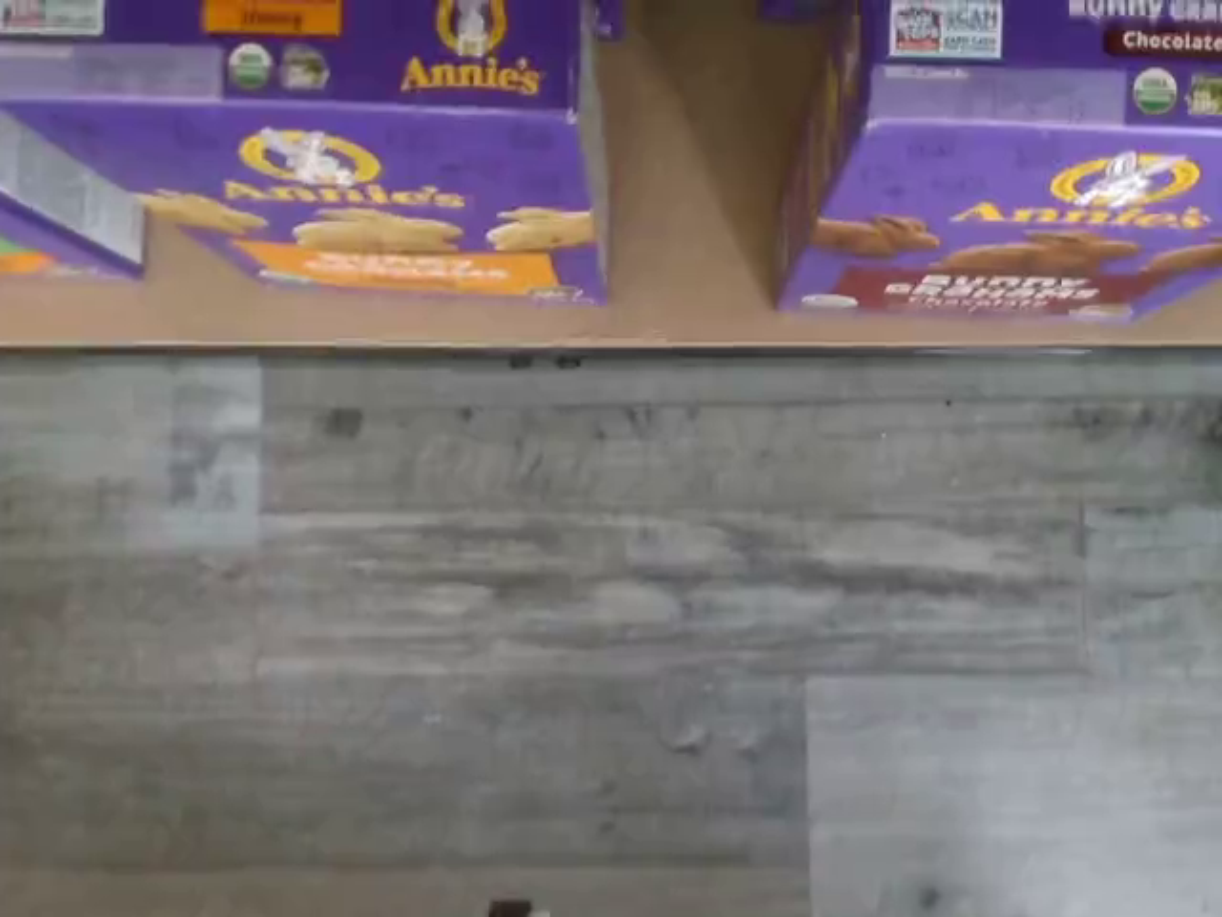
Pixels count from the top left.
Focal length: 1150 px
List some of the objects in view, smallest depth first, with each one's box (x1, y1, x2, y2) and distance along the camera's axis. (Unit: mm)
- purple cracker box: [0, 0, 607, 304]; 283 mm
- purple cracker box: [781, 21, 1222, 323]; 295 mm
- purple cracker box: [0, 115, 145, 279]; 395 mm

